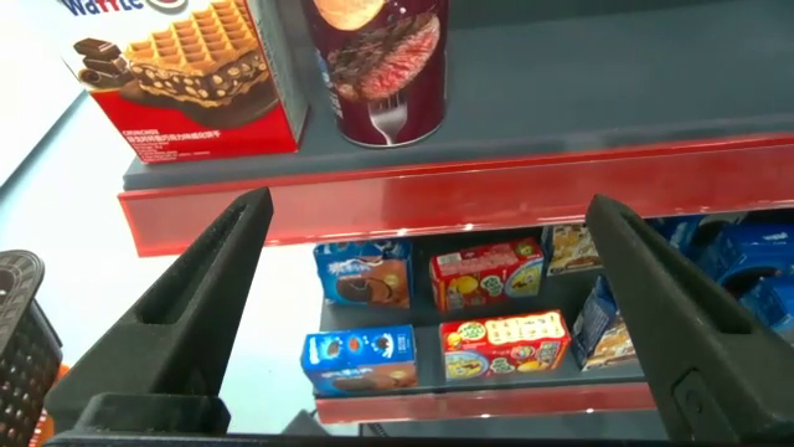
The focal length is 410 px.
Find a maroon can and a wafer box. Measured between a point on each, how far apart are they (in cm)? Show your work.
Maroon can: at (379, 37), depth ~ 17.8 cm
Wafer box: at (180, 62), depth ~ 18.6 cm
Offset in the image plane ~ 9.2 cm
Depth offset = 18.6 - 17.8 = 0.8 cm
Straight-line distance = sqrt(offset in the image plane**2 + depth offset**2) = sqrt(9.2**2 + 0.8**2) = 9.2 cm
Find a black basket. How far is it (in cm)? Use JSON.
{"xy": [29, 339], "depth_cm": 24.5}
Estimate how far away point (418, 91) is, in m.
0.20
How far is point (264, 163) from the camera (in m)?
0.22
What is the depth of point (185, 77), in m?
0.19
